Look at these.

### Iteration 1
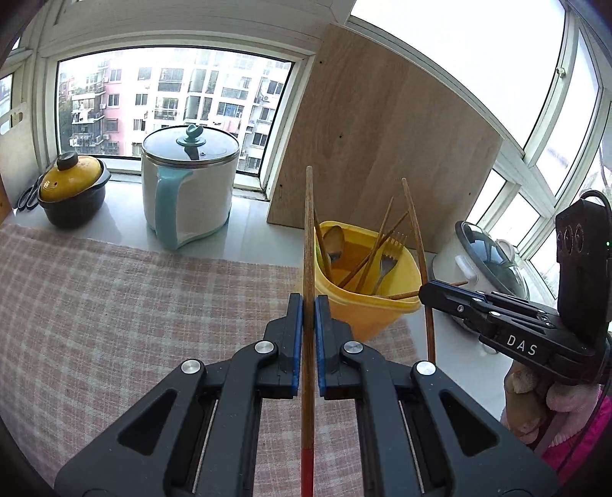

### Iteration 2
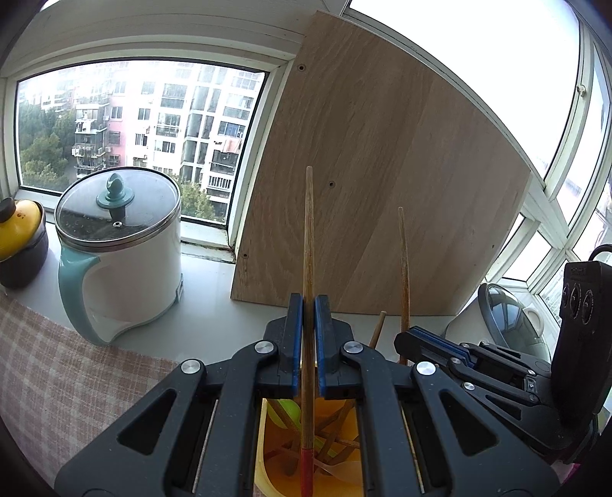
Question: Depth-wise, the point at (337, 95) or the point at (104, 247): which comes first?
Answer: point at (104, 247)

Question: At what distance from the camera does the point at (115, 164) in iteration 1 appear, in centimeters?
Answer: 41.4

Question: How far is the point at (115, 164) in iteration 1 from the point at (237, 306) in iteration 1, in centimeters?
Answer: 47.7

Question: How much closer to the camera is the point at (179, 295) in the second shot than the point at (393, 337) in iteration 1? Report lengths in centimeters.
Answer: 5.9

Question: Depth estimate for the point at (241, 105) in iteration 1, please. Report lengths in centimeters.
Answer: 43.6

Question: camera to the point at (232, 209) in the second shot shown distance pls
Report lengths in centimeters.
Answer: 39.7

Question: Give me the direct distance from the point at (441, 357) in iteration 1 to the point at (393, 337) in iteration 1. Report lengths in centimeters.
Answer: 12.2

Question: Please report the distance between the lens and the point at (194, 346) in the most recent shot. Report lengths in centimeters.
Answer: 25.8

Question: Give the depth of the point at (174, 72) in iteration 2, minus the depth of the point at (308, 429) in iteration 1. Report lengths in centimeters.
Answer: 15.0

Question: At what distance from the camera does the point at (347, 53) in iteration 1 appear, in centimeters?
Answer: 30.9

